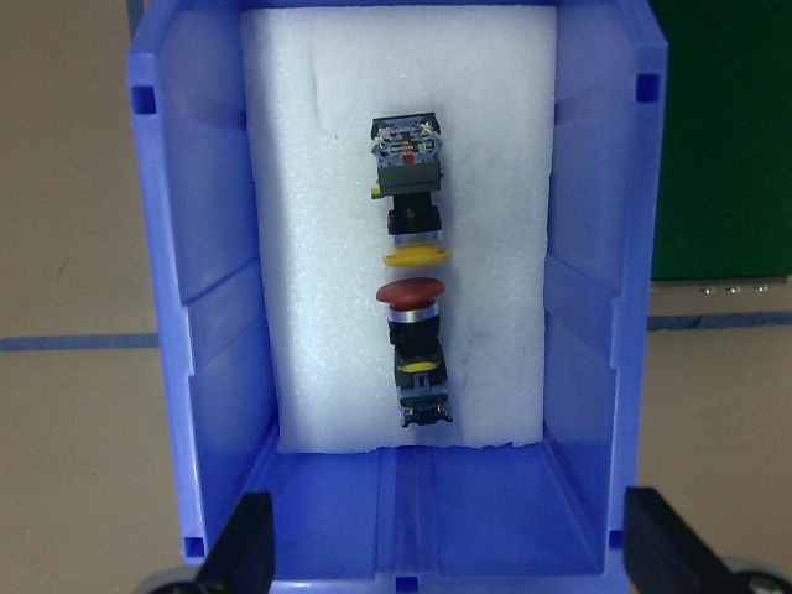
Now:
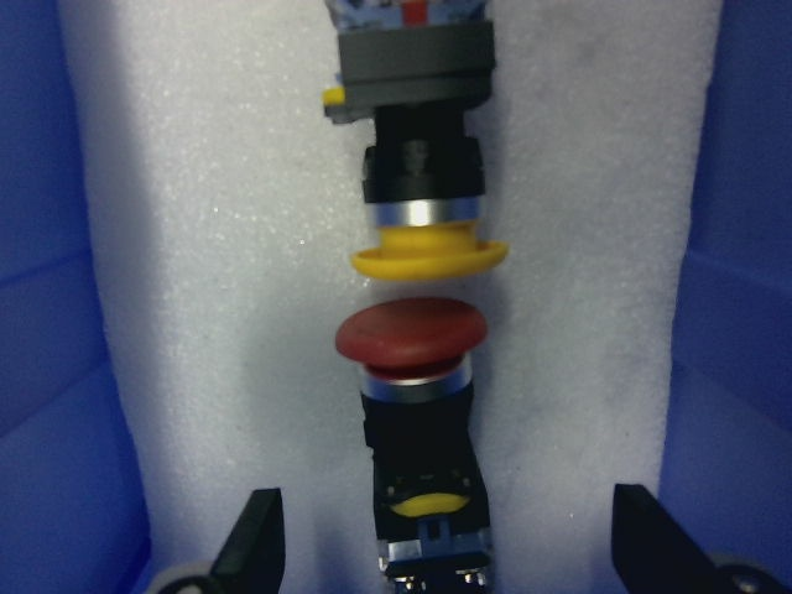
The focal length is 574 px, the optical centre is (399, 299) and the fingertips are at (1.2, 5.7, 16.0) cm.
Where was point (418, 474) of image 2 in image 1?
[414, 355]
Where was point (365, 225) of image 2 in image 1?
[389, 244]
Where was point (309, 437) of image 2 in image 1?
[363, 349]
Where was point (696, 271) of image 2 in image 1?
[550, 264]
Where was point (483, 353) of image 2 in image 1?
[447, 306]
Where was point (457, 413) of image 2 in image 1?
[432, 328]
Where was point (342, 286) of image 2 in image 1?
[378, 273]
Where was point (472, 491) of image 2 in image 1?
[438, 361]
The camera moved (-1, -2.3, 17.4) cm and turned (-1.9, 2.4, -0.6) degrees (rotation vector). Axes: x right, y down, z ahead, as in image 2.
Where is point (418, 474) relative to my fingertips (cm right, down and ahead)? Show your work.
Same point in image 1: (414, 355)
Lens distortion: small
Corrected for the turn = (414, 355) rotated by (1.9, -2.4, 0.6) degrees = (389, 336)
Disparity in y = 336 - 474 = -138 px
Pixels from centre = 336 - 299 = 37 px
Depth = (focal length * move down - pixels from centre * move ahead) / disparity = (574 * (-2.3) - 37 * 17.4) / (-138) = (-1320.2 - 643.8) / (-138) = -1964 / (-138) = 14.2 cm
Right of the camera = (x - centre x) * depth / focal length = (418 - 399) * 14.2 / 574 = 0.5 cm
Down from the camera = (y - centre y) * depth / focal length = (474 - 299) * 14.2 / 574 = 4.3 cm
Offset = (right, down, depth) - fingertips = (0.5, 4.3, 14.2) - (1.2, 5.7, 16.0) = (-0.7, -1.4, -1.8) cm
Would the fingertips close on that exact spot? maybe
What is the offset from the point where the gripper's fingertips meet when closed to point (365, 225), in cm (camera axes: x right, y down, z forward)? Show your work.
Same point in image 1: (389, 244)
Lens distortion: small
Corrected for the turn = (389, 244) rotated by (1.9, -2.4, 0.6) degrees = (366, 224)
Disparity in x = 366 - 365 = 1 px, too small to triangulate
Depth by eye: about 16.0 cm
Right of the camera = (x - centre x) * depth / focal length = (365 - 399) * 16.0 / 574 = -0.9 cm
Down from the camera = (y - centre y) * depth / focal length = (225 - 299) * 16.0 / 574 = -2.1 cm
Offset = (right, down, depth) - fingertips = (-0.9, -2.1, 16.0) - (1.2, 5.7, 16.0) = (-2.1, -7.8, 0.0) cm
Would the fingertips close on that exact spot? no
